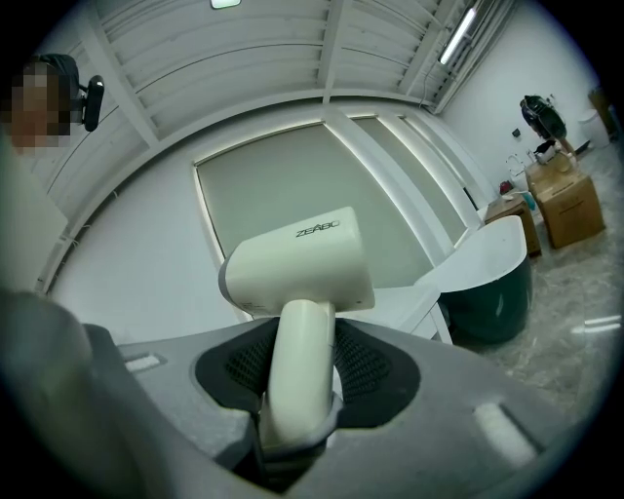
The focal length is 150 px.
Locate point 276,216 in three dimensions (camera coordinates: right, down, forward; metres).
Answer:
(-0.272, -0.246, 1.095)

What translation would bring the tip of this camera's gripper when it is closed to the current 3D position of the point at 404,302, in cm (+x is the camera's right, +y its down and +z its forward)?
(35.0, 14.7, 37.4)

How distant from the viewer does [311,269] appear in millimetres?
80

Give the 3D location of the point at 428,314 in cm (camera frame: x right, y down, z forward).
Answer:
(40.0, 22.5, 40.4)

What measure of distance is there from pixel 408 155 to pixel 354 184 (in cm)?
100.4

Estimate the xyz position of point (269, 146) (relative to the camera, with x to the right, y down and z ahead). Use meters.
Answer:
(-0.423, -1.022, 1.269)

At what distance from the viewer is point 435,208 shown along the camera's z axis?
1.294 m

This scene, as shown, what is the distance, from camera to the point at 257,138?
1.260 metres

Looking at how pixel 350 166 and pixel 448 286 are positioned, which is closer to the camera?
pixel 448 286

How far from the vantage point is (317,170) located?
4.081ft

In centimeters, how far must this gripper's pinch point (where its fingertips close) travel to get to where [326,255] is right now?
5.9

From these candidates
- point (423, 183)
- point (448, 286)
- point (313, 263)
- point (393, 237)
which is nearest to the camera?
point (313, 263)

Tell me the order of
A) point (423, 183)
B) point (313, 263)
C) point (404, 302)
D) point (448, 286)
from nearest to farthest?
point (313, 263), point (404, 302), point (448, 286), point (423, 183)

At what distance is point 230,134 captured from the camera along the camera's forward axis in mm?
1096

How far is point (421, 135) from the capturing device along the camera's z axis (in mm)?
1599

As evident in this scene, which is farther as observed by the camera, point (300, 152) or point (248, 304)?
point (300, 152)

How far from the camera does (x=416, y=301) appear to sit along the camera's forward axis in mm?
423

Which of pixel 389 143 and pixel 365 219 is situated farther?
pixel 389 143

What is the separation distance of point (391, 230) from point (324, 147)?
105.1cm

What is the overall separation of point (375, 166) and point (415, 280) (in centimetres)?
109.9

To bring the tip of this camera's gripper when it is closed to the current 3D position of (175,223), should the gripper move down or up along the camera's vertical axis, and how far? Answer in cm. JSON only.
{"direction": "up", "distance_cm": 23.5}

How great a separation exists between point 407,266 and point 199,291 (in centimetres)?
152.4

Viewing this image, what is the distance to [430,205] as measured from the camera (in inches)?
50.89

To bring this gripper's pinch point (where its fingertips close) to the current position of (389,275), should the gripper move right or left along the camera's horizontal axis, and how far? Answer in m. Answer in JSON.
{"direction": "right", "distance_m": 0.618}

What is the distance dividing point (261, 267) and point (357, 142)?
165.2 cm

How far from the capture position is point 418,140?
1.365 meters

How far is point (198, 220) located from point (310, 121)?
1569 millimetres
